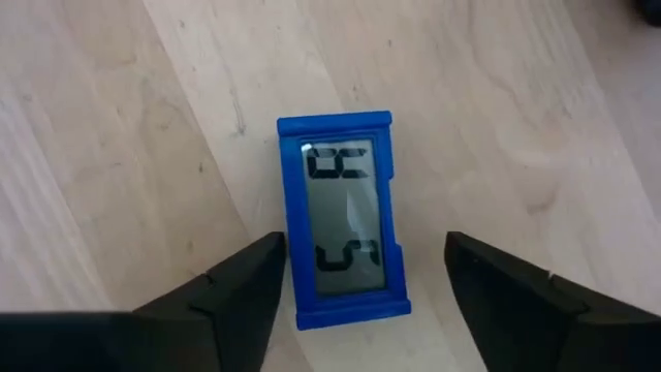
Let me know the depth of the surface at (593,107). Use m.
0.125 metres

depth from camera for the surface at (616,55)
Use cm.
12.7 centimetres

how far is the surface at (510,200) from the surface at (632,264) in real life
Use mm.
54 millimetres

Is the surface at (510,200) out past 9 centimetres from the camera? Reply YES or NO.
YES

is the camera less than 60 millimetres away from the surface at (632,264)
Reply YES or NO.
NO

